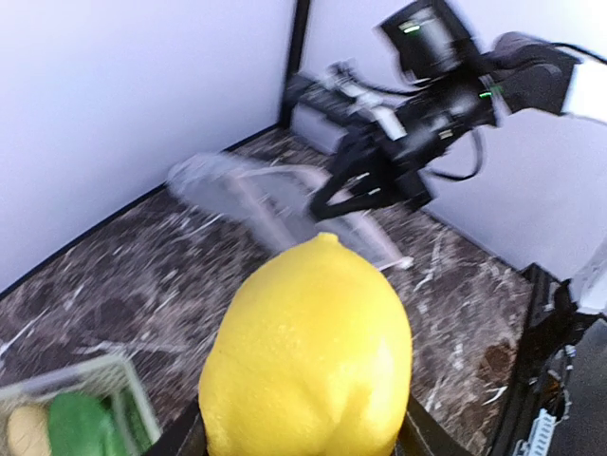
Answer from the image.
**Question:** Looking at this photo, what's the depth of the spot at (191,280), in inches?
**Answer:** Seen from the camera, the spot at (191,280) lies at a depth of 18.6 inches.

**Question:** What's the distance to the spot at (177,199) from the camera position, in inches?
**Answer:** Relative to the camera, the spot at (177,199) sits at a depth of 23.0 inches.

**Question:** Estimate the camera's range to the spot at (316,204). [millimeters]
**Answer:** From the lens, the spot at (316,204) is about 296 millimeters away.

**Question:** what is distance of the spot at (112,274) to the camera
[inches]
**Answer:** Measured from the camera, the spot at (112,274) is 17.9 inches away.

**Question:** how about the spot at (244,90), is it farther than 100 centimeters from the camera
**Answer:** nope

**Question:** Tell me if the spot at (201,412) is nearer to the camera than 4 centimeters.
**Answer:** nope

